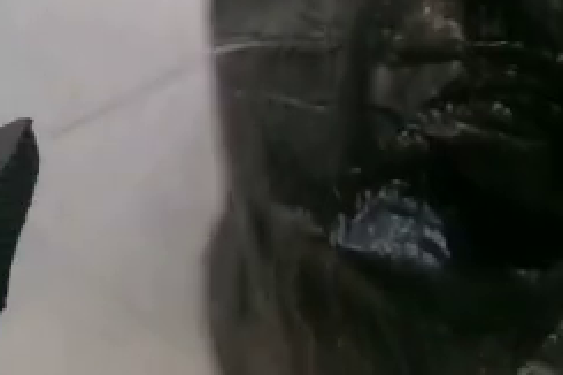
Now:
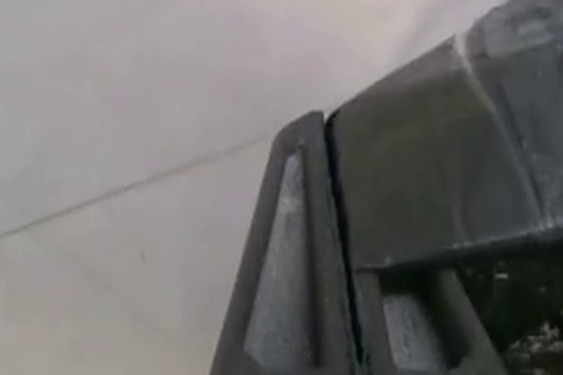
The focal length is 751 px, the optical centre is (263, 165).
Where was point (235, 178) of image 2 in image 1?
[138, 120]
